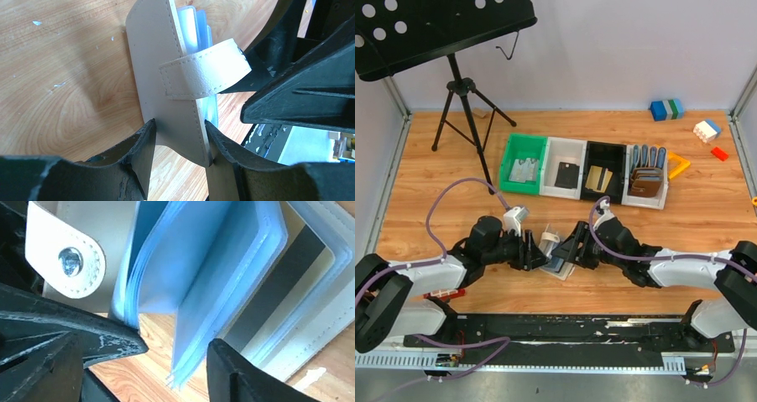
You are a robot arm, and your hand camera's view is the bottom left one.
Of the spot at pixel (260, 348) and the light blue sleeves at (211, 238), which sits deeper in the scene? The spot at pixel (260, 348)
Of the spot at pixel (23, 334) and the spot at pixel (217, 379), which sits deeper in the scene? The spot at pixel (23, 334)
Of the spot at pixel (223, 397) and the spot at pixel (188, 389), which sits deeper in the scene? The spot at pixel (188, 389)
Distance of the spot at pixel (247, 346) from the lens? About 18.9 centimeters
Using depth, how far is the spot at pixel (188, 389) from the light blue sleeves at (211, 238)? About 12.1 centimeters
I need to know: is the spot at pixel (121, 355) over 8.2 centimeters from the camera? Yes
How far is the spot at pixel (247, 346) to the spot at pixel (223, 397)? About 9.0 centimeters
